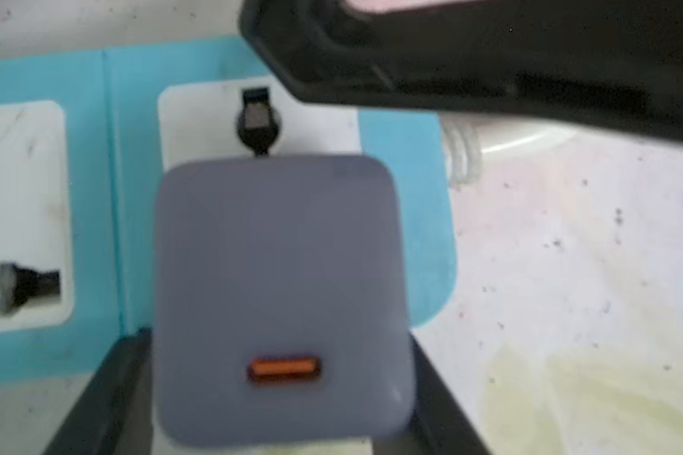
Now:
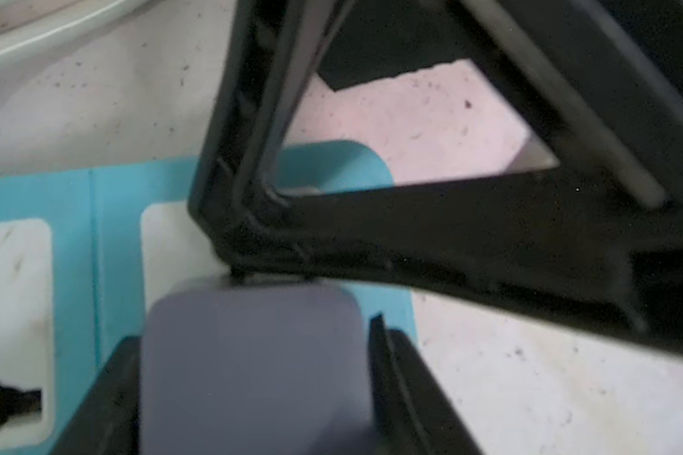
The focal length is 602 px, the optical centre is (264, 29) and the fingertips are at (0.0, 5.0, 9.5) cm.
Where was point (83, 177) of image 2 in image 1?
[97, 58]
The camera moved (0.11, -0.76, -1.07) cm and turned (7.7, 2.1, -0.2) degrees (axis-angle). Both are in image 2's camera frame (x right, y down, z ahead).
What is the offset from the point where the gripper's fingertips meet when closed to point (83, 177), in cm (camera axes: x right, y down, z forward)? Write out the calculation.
Same point in image 1: (97, 58)
Lens distortion: small, but non-square pixels can throw off triangulation
Depth by eye ≈ 11.0 cm
Right of the camera = (x − centre x) × depth / focal length = (83 − 264) × 11.0 / 602 = -3.3 cm
Down from the camera = (y − centre y) × depth / focal length = (177 − 29) × 11.0 / 602 = 2.7 cm
Offset = (right, down, depth) − fingertips = (-3.3, 2.7, 11.0) − (0.0, 5.0, 9.5) = (-3.3, -2.3, 1.5) cm
Between the fingers? no
